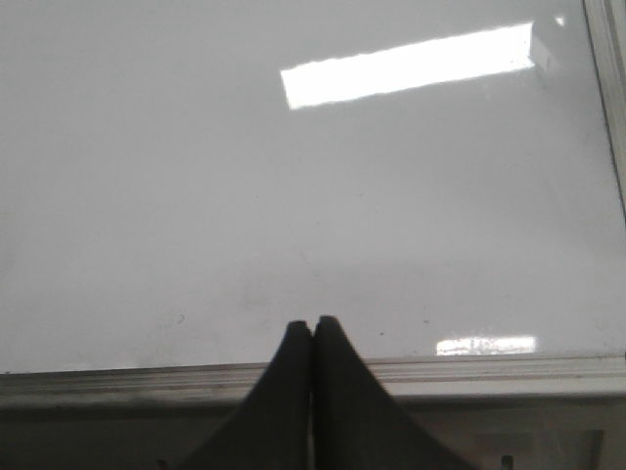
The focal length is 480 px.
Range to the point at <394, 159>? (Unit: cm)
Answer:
25.3
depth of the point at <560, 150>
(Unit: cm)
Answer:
23.7
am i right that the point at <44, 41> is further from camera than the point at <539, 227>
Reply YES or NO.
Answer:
YES
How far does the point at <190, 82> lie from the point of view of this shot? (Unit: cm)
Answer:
28.7
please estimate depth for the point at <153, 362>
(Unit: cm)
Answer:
25.7
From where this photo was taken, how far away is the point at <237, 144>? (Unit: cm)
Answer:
27.3
